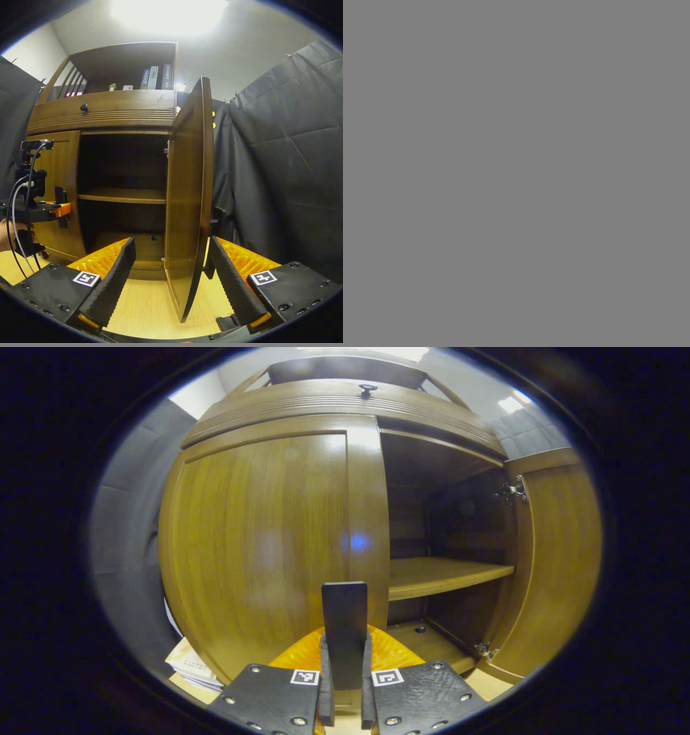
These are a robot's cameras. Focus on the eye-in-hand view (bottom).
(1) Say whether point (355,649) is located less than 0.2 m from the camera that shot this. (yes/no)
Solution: yes
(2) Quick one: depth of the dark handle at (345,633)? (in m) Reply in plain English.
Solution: Along the camera's viewing axis, the dark handle at (345,633) is 0.120 m out.
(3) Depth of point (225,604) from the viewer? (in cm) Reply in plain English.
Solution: Point (225,604) is at a depth of 16.2 cm.
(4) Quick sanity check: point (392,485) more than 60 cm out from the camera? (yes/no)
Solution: no
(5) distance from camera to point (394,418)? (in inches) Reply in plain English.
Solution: From the viewpoint of this photo, point (394,418) is 6.8 in away.
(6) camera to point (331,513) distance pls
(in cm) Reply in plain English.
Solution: From the viewpoint of this photo, point (331,513) is 16.4 cm away.
